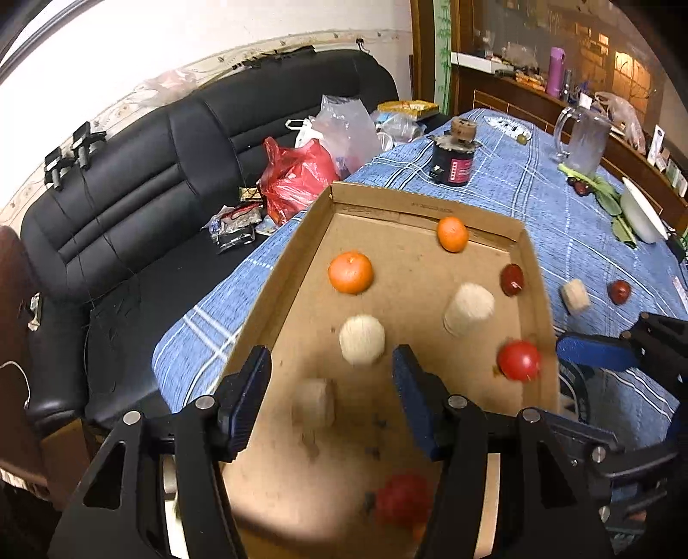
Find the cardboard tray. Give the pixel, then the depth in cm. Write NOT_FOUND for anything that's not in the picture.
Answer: (531, 275), 18 cm
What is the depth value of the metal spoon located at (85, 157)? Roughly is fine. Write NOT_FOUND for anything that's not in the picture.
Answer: NOT_FOUND
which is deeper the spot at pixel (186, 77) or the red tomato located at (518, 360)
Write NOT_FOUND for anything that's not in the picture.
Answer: The farther one is the spot at pixel (186, 77).
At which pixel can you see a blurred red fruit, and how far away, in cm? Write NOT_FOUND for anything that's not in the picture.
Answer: (402, 499), 10 cm
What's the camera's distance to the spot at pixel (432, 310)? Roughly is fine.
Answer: 20 cm.
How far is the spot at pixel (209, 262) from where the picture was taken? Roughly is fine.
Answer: Close to 76 cm.
